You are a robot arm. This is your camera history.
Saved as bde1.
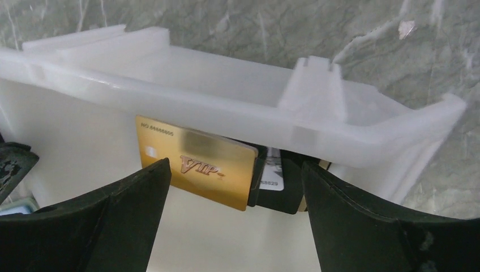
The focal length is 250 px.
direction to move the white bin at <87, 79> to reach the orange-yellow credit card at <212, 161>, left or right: right
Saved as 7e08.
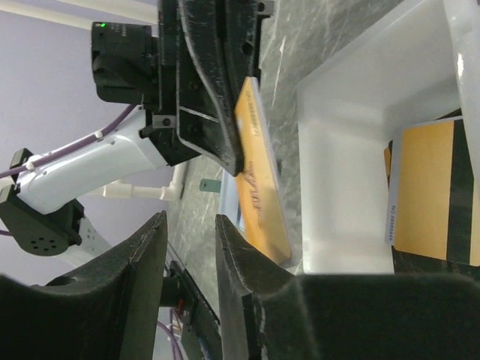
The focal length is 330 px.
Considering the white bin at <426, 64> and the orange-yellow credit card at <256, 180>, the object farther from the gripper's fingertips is the white bin.
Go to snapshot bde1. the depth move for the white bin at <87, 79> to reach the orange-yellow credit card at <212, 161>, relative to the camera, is farther
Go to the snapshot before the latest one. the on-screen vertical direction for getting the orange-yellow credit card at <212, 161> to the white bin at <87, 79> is up
